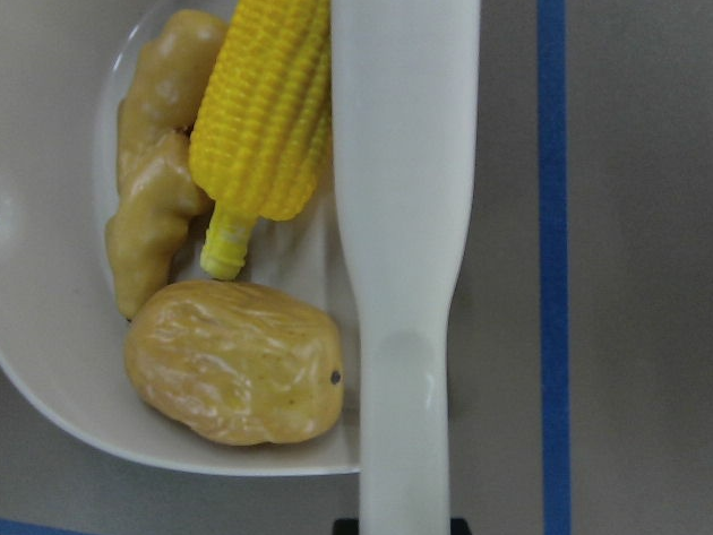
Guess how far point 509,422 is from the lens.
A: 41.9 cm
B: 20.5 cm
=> B: 20.5 cm
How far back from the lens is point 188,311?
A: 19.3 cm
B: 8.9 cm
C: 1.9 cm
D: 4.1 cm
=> A: 19.3 cm
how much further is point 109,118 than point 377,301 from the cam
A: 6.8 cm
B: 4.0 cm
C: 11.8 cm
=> C: 11.8 cm
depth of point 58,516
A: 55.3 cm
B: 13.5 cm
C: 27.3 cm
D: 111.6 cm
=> C: 27.3 cm
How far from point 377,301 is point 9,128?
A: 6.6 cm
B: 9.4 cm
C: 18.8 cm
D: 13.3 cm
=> C: 18.8 cm
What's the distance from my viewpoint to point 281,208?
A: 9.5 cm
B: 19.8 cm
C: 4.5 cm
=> B: 19.8 cm
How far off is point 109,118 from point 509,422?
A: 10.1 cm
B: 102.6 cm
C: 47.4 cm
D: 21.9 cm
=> D: 21.9 cm
